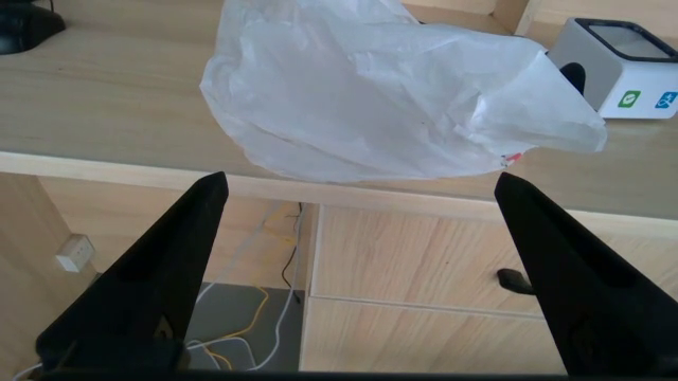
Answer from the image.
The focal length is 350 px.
Operator: how much further is point (x=339, y=325) than point (x=609, y=330) from the cam
Robot: 32.9 cm
Operator: What's the distance to point (x=139, y=306) from the camera position?
Robot: 7.3 cm
Operator: From the camera's point of view, is point (x=120, y=232) or point (x=430, y=315) farther away?
Robot: point (x=120, y=232)
Operator: Please determine how far apart point (x=339, y=325) and point (x=424, y=213) are.
Robot: 21.2 cm
Operator: how far away is point (x=638, y=181) from the camera in this shot
Robot: 29.1 cm
